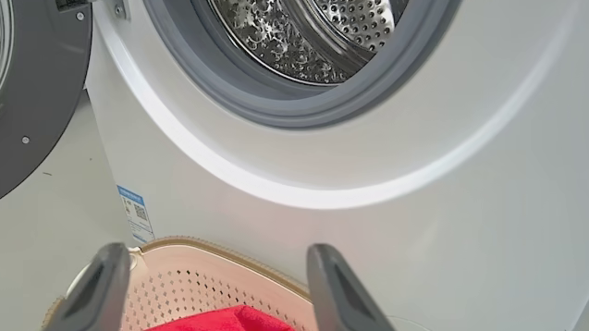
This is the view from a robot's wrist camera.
<question>Q: distance between the washer near (442, 206) and the spot at pixel (195, 155)?
Options: 0.184 m | 0.369 m | 0.261 m | 0.523 m</question>
<answer>0.261 m</answer>
<question>Q: distance between the spot at pixel (102, 20) and the spot at pixel (335, 194)?
Options: 0.098 m | 0.176 m | 0.317 m</question>
<answer>0.317 m</answer>
<question>Q: distance between the spot at pixel (31, 5) and the spot at pixel (230, 87)?
Options: 0.205 m | 0.102 m</question>
<answer>0.205 m</answer>
<question>Q: distance between the spot at pixel (243, 120) and the spot at pixel (439, 193)?
Options: 0.327 m | 0.200 m</question>
<answer>0.200 m</answer>
<question>How much deeper does the spot at pixel (230, 87) sit in the image than the washer near (442, 206)?
Options: 0.081 m | 0.014 m | 0.046 m | 0.026 m</question>
<answer>0.081 m</answer>
